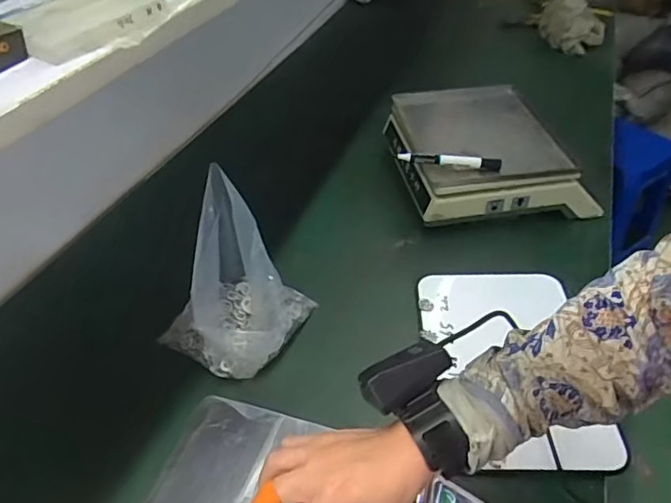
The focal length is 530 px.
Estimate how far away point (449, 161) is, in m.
0.82
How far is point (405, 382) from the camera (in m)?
0.40
